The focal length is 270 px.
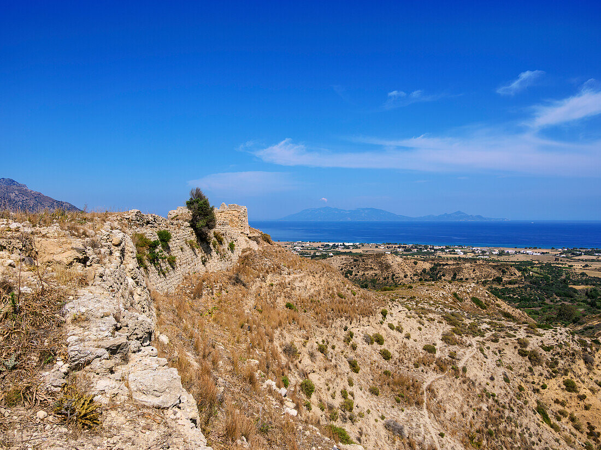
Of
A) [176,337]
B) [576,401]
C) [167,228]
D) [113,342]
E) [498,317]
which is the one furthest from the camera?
[498,317]

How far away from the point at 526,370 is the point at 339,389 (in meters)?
19.4

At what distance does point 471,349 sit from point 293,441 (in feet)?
74.6

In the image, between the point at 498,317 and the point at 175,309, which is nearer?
the point at 175,309

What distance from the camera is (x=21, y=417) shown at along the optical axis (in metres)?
3.61

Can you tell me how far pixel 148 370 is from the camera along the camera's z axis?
5.36m

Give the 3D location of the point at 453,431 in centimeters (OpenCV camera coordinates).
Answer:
(970, 1307, 1703)

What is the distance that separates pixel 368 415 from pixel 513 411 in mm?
13003

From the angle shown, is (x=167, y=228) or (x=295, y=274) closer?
(x=167, y=228)

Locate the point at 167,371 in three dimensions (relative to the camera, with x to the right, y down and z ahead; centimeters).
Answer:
(-272, 299, 550)

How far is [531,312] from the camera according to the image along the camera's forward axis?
2057 inches

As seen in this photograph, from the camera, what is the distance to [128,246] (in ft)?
35.0

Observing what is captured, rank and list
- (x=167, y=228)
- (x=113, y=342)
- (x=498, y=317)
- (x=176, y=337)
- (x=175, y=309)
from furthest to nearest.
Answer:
1. (x=498, y=317)
2. (x=167, y=228)
3. (x=175, y=309)
4. (x=176, y=337)
5. (x=113, y=342)

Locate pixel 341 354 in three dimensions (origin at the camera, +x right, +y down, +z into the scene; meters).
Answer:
(2.77, 8.72, 18.05)

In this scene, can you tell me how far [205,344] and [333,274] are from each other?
17720mm

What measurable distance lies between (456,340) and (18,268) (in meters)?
29.3

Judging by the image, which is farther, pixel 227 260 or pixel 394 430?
pixel 227 260

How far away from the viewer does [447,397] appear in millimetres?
18969

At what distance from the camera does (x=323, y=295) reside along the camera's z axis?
22.3 metres

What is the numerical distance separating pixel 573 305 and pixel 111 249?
84166 millimetres

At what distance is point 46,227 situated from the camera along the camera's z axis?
25.5 feet

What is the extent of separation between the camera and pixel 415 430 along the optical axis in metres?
15.8

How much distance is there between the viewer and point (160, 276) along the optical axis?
13070 mm
